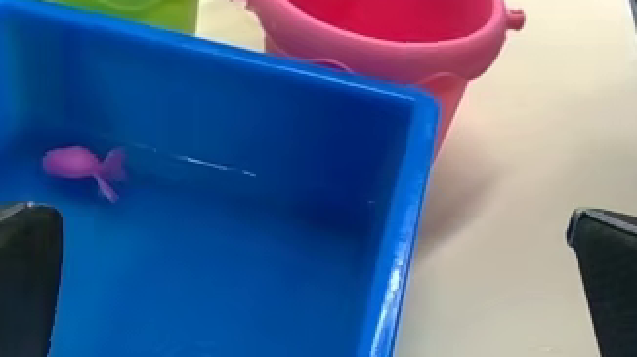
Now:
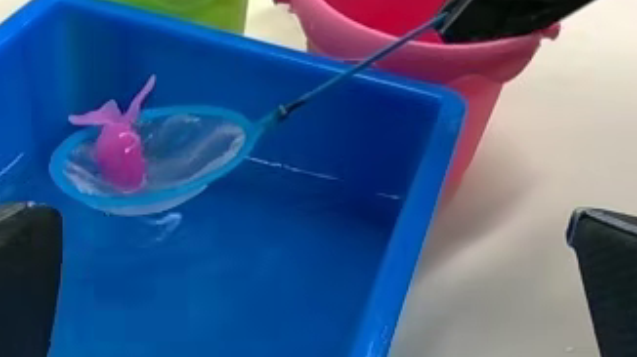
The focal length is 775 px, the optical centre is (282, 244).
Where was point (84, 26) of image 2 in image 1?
[30, 30]
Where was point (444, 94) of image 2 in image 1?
[416, 96]
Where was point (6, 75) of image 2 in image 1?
out of view
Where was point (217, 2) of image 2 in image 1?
[168, 1]
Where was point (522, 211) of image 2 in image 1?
[490, 206]
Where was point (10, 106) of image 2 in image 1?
out of view
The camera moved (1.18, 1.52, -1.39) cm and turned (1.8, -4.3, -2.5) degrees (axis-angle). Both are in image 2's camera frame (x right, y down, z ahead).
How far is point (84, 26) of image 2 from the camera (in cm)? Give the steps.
In image 1: (30, 30)
Lens distortion: small
With the camera's turn undone = (30, 30) rotated by (-1.8, 4.3, 2.5) degrees = (103, 51)
Shift in y = 51 − 26 = 25 px
Pixels from centre = 51 − 244 = -193 px
Depth = (focal length × move down − pixels from centre × move ahead) / shift = (775 × 1.52 − (-193) × (-1.39)) / 25 = (1178 − 268.27) / 25 = 909.73 / 25 = 36.4 cm
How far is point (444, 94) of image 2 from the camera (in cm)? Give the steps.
In image 1: (416, 96)
Lens distortion: small
With the camera's turn undone = (416, 96) rotated by (-1.8, 4.3, 2.5) degrees = (482, 126)
Shift in x = 482 − 444 = 38 px
Pixels from centre = 482 − 282 = 200 px
Depth = (focal length × move right − pixels from centre × move ahead) / shift = (775 × 1.18 − 200 × (-1.39)) / 38 = (914.5 − (-278)) / 38 = 1192.5 / 38 = 31.4 cm
